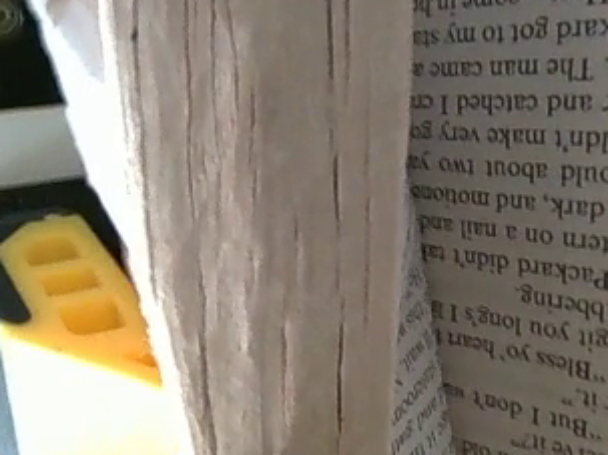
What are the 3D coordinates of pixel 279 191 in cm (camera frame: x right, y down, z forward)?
(-0.2, -0.3, 5.7)

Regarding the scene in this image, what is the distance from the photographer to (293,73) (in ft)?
0.181

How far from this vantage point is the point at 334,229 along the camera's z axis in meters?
0.059

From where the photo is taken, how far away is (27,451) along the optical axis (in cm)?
13.2

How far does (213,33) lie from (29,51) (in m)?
0.139

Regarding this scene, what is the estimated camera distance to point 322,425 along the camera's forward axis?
62 mm

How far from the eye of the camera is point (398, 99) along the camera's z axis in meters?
0.059

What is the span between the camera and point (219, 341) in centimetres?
6.0

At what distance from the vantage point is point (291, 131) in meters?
0.056

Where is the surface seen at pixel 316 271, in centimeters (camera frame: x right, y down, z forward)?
(0.1, 0.3, 5.9)

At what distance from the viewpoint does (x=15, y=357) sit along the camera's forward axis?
12.9 centimetres

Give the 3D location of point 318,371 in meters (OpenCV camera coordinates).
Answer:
(0.001, 0.011, 0.061)

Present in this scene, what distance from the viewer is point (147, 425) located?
0.127 m
